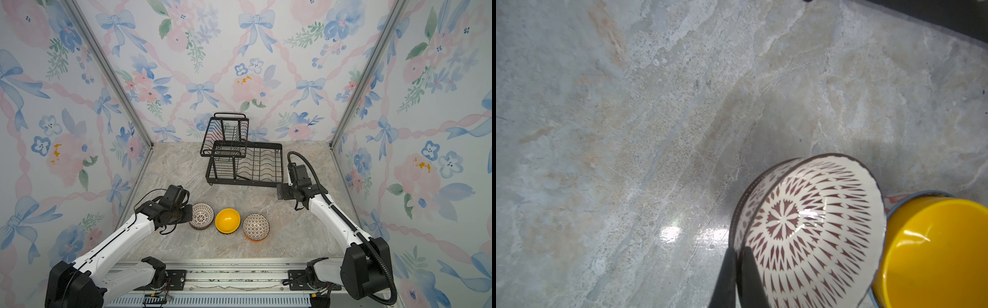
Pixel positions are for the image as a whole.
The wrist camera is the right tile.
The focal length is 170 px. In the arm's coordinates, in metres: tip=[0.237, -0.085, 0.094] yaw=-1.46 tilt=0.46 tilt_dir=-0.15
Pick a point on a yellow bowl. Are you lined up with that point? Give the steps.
Yellow bowl: pixel (935, 253)
Spot straight below the gripper: (725, 207)
Offset right in the image ~ 0.198 m
Offset up in the image ~ -0.037 m
Image right, in the arm's axes = (cos(yaw), sin(yaw)) = (cos(-1.46), sin(-1.46)) = (0.111, -0.994)
Image up, in the arm's axes = (-sin(yaw), cos(yaw)) = (0.994, 0.111)
Move = offset right * image right + offset up * image up = 0.198 * (0.111, -0.994) + (-0.037) * (0.994, 0.111) = (-0.015, -0.201) m
New position = tip + move = (0.237, -0.085) + (-0.015, -0.201) = (0.222, -0.286) m
Length of the move = sqrt((-0.015)**2 + (-0.201)**2) = 0.202 m
Lined up (within 0.02 m)? 0.202 >= 0.02, so no
